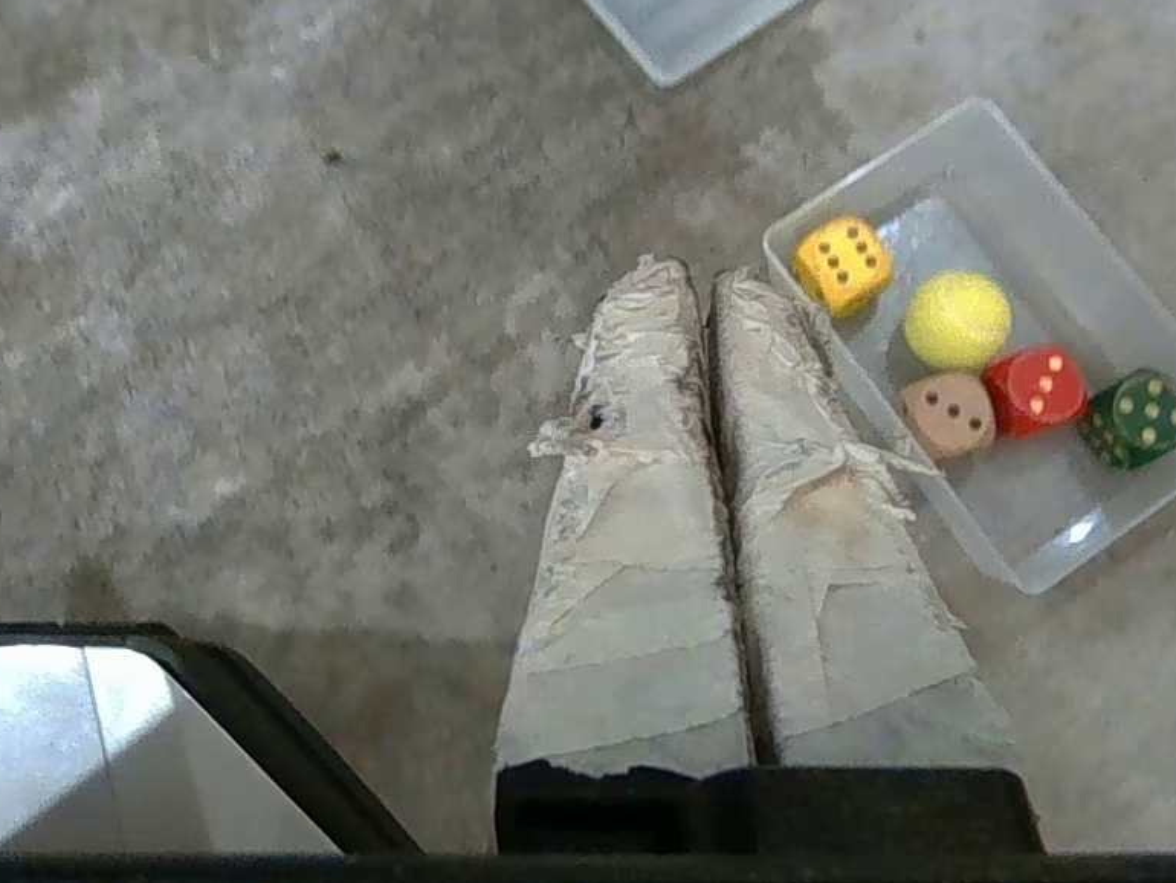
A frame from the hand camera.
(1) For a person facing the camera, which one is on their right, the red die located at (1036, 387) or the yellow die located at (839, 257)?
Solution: The yellow die
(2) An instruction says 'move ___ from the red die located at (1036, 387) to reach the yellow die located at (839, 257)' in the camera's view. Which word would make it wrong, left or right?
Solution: Right
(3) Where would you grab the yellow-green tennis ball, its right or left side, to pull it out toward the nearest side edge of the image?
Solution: Right
